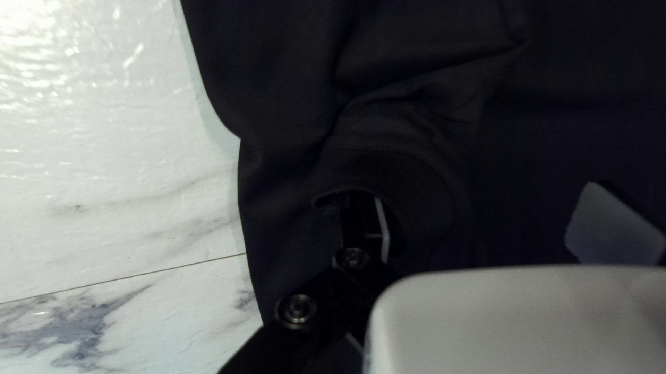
nearer item, the surface at (621, 172) vs the surface at (163, 18) ... surface at (163, 18)
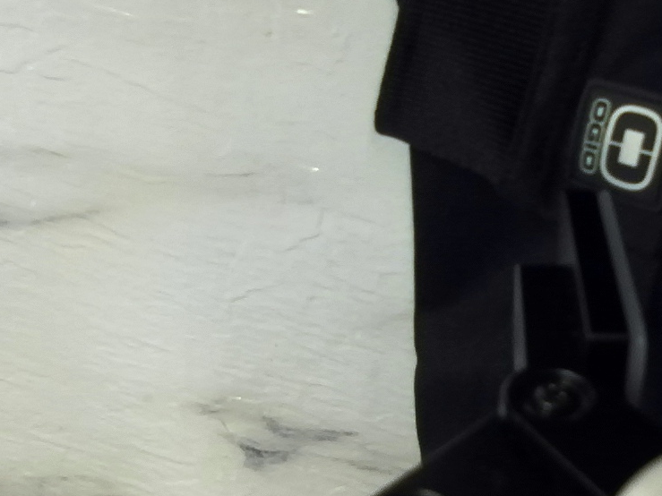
nearer item, the surface at (399, 487) vs the surface at (442, 28) ... surface at (399, 487)
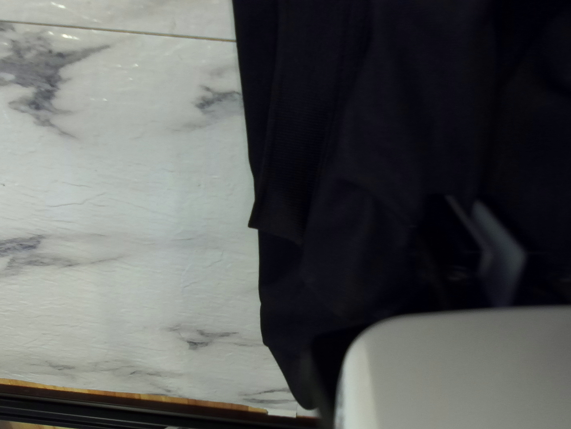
nearer item, the surface at (159, 338) vs the shirt at (395, 143) ... shirt at (395, 143)
